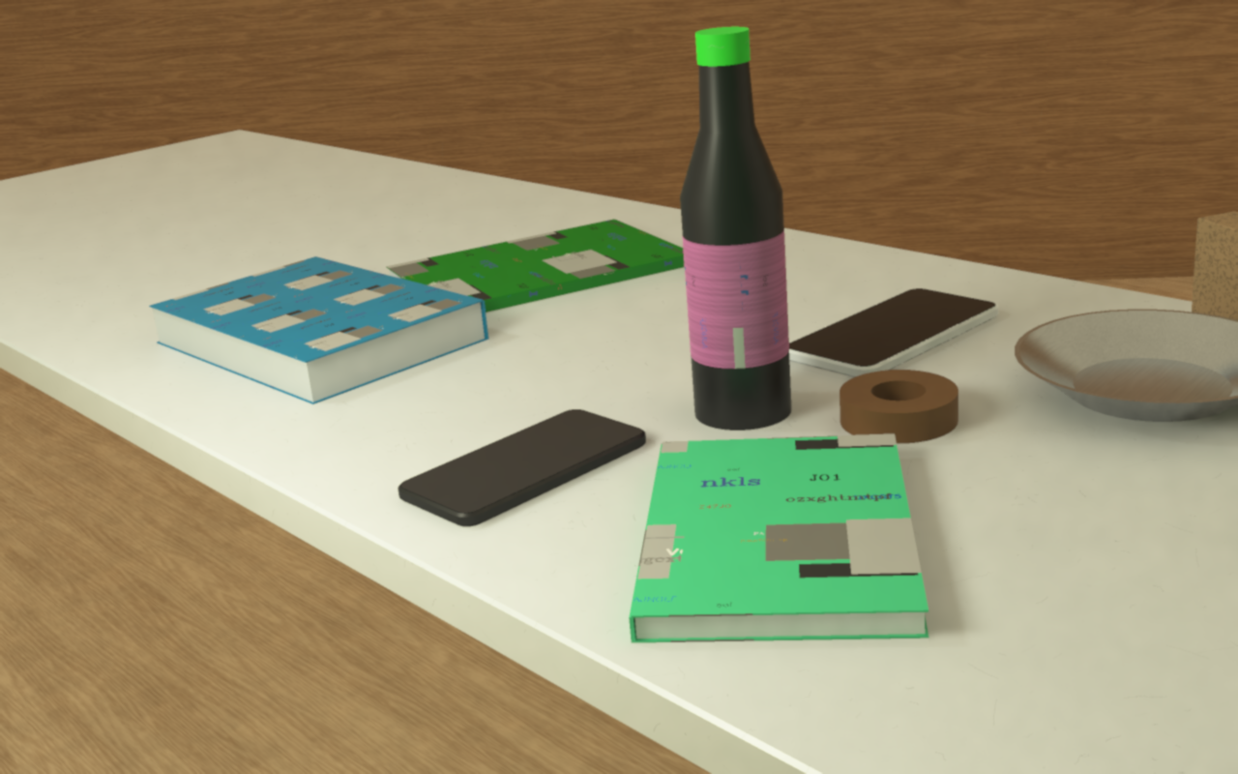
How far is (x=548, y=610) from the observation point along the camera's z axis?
0.67 m

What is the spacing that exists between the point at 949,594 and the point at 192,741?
1.61 m

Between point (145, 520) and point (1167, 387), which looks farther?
point (145, 520)

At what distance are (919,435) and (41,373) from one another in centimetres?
68.2

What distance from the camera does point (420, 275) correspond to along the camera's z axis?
118.1 cm

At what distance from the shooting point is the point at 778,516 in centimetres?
70.7

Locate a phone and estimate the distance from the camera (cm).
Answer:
(891,332), 96.1 cm

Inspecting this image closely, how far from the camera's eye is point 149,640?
90.02 inches

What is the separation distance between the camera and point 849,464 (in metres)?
0.76

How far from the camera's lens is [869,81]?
137.29 inches

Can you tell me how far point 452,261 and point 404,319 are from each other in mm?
218

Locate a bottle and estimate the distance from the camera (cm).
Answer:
(734,250), 80.5 cm

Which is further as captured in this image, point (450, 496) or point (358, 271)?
point (358, 271)

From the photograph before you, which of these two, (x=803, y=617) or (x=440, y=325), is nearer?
(x=803, y=617)

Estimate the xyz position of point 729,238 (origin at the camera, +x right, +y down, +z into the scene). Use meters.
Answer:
(0.063, -0.085, 0.803)

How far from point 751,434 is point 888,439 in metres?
0.09

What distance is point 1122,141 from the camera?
11.338 feet

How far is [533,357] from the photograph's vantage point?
998mm

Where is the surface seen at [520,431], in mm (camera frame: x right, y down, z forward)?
(-59, 27, 851)
